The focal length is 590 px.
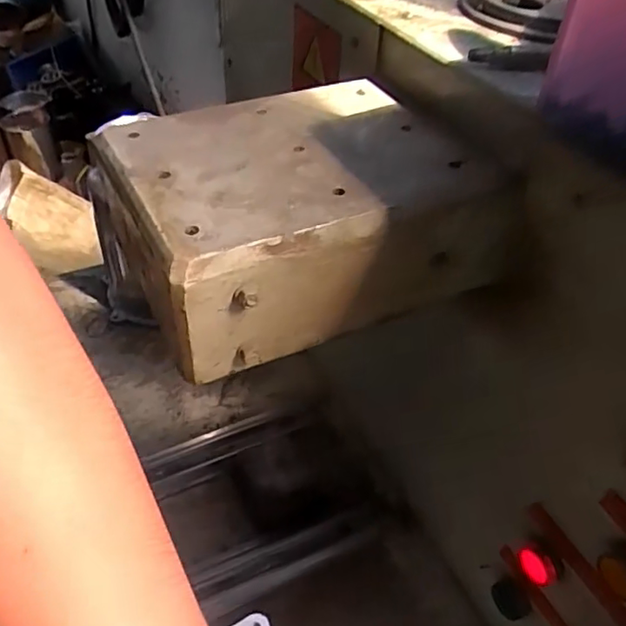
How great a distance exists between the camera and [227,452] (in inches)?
24.47

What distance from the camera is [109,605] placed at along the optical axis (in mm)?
186

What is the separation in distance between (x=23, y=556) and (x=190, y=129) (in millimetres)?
261

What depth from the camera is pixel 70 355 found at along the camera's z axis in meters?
0.196

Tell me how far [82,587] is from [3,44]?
2437 mm

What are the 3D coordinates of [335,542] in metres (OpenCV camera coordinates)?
(0.021, 0.218, 0.560)

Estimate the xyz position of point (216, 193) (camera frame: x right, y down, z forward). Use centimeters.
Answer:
(-5.0, -6.3, 30.9)

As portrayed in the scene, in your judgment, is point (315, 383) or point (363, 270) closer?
point (363, 270)

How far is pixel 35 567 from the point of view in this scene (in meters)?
0.175

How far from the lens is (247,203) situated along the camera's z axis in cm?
30.2

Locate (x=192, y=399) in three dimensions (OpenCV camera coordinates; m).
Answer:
(-0.139, 0.100, 0.679)

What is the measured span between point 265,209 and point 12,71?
2.196 metres

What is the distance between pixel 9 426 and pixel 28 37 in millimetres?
2283

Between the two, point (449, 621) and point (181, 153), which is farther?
point (449, 621)

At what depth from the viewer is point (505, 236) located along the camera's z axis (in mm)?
348

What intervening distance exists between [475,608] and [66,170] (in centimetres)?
147.3

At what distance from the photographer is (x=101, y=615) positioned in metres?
0.185

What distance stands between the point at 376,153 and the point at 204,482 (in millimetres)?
394

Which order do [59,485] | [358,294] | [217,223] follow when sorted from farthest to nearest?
1. [358,294]
2. [217,223]
3. [59,485]

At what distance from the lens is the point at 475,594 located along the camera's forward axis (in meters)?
0.526

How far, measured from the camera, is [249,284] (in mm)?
287

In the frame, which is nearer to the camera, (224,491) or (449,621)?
(449,621)

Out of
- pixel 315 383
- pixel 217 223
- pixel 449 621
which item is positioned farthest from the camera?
pixel 315 383
